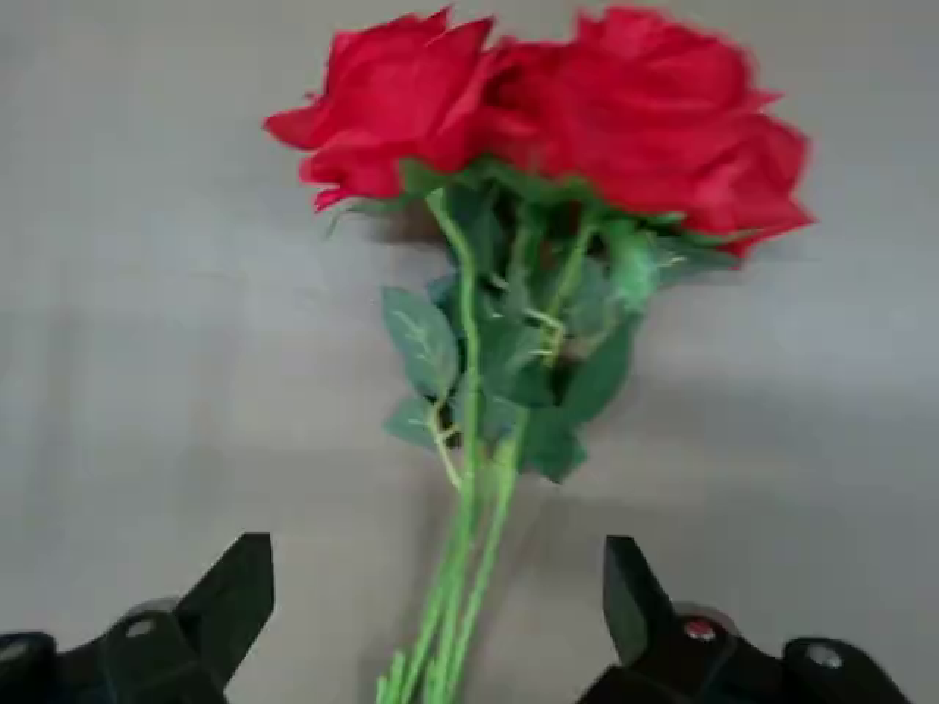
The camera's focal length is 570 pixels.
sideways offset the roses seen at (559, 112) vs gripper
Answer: right 3.5 cm
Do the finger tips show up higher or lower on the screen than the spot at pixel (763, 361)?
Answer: lower
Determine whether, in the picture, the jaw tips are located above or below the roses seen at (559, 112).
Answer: below
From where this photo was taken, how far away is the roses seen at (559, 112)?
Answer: 17.8 cm
